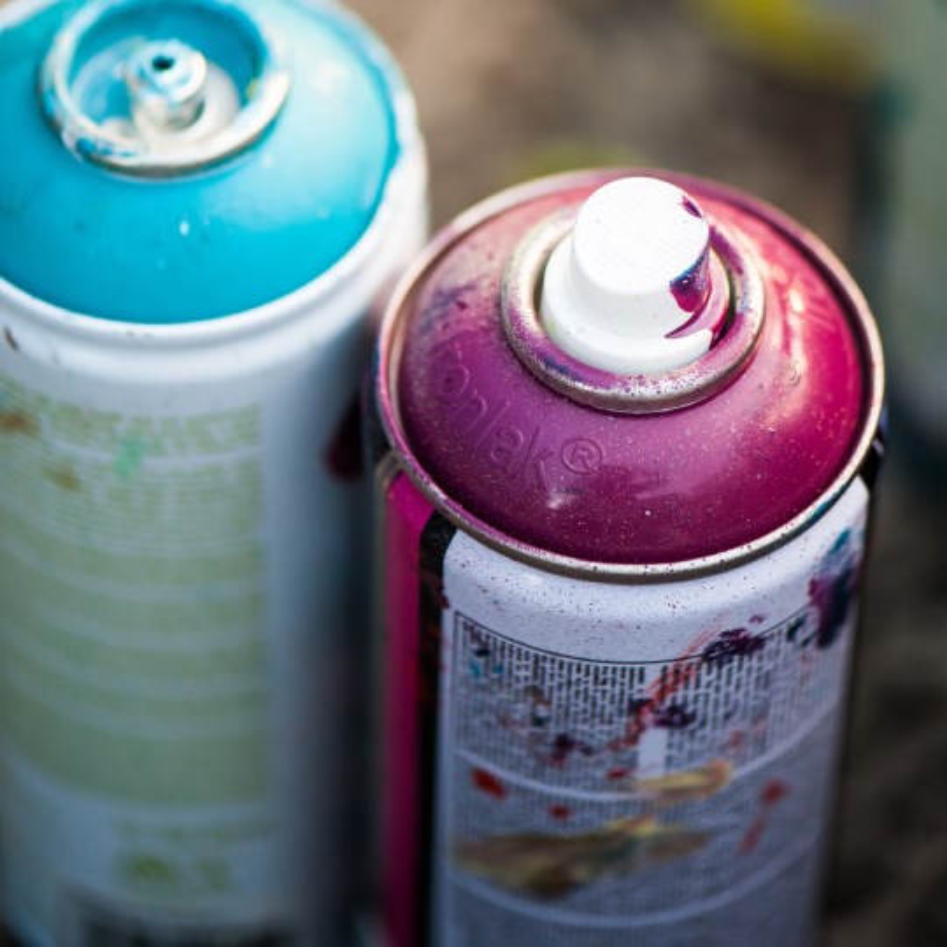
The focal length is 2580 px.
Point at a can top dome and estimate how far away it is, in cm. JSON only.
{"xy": [632, 428], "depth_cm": 32.1}
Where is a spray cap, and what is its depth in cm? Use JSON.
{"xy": [632, 281], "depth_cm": 31.8}
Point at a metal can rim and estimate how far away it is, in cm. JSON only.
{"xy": [593, 567], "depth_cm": 31.9}
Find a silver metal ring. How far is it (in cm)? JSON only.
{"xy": [614, 384], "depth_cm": 32.1}
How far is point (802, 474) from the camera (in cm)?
32.6
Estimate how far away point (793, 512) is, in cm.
32.6
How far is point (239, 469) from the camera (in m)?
0.354
